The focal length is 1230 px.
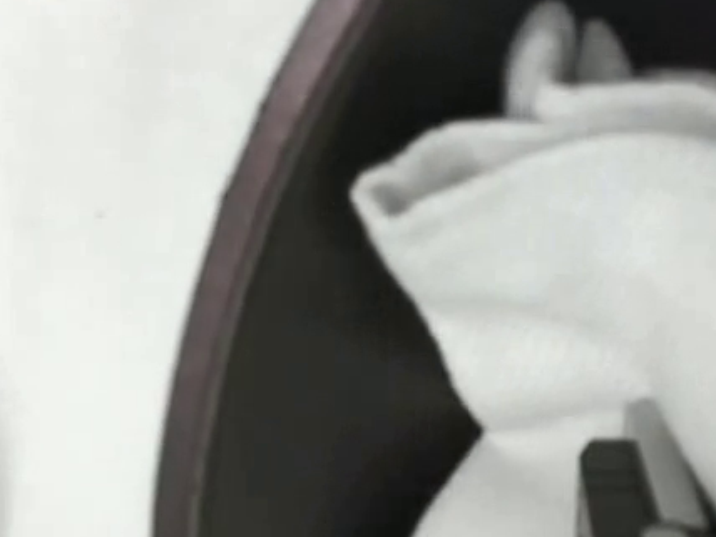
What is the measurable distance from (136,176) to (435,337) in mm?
63

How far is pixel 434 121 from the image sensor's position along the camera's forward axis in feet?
0.555

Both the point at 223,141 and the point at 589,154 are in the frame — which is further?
the point at 223,141

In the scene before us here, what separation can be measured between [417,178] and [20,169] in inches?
3.40

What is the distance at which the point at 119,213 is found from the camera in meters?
0.217

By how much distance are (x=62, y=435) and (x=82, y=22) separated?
7.6 centimetres

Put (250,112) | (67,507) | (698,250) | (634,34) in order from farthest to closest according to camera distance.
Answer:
(67,507) > (250,112) > (634,34) > (698,250)

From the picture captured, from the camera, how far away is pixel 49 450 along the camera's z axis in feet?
0.772

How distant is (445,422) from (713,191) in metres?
0.061

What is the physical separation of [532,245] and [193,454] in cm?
5.2

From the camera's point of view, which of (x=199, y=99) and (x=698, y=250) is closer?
(x=698, y=250)

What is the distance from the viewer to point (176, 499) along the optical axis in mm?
163

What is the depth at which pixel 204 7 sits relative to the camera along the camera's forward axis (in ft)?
0.662

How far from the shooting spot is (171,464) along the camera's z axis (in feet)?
0.533

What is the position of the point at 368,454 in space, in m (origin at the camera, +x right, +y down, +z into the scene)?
(0.002, 0.028, 0.183)

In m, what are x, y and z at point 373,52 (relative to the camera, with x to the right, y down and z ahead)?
(0.002, -0.026, 0.152)

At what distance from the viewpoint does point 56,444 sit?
0.768ft

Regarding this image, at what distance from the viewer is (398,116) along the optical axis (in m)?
0.164

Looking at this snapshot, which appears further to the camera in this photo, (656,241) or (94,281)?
(94,281)

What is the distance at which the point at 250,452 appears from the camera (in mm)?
165

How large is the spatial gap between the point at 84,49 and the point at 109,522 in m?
0.087

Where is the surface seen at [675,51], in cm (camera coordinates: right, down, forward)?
(4.5, -3.1, 17.4)

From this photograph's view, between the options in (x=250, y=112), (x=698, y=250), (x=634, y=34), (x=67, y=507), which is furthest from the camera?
(x=67, y=507)
